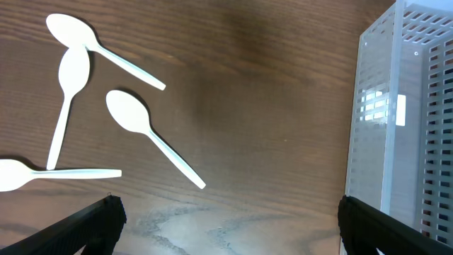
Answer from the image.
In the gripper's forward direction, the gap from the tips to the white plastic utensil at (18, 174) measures 153 mm.
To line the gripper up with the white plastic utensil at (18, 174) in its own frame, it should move 257 mm left and 101 mm down.
